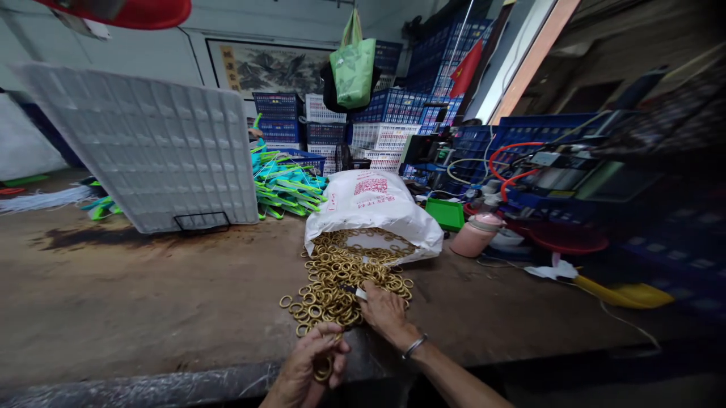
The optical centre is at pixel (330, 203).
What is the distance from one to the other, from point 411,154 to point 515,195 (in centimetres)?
47.0

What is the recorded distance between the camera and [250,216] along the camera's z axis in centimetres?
69.1

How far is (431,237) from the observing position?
0.51 metres

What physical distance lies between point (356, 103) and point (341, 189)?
494 millimetres

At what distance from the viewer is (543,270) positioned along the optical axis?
1.656 feet

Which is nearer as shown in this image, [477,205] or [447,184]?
[477,205]

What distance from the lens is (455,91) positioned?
956mm

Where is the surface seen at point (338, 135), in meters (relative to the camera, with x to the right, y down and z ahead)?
(0.115, -1.358, 2.665)

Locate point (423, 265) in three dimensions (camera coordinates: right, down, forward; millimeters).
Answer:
(279, 248, 528)

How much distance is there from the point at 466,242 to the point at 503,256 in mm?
154

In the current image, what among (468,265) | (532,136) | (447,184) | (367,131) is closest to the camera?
(468,265)

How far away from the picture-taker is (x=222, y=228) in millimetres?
672

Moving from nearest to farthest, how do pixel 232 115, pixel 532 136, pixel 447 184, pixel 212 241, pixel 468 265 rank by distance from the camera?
1. pixel 232 115
2. pixel 468 265
3. pixel 212 241
4. pixel 532 136
5. pixel 447 184

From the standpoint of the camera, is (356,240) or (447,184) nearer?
(356,240)

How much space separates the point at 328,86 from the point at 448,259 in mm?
1065

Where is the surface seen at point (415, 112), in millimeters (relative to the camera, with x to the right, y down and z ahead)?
(1019, -1441, 2115)

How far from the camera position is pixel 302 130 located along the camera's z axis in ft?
9.67

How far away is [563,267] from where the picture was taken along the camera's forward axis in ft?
1.63

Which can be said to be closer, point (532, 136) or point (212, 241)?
point (212, 241)

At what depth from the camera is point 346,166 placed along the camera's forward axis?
1.43 metres

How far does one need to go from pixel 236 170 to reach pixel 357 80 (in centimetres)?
67.2

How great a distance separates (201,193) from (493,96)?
3091 mm

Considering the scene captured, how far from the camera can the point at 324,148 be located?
2845mm
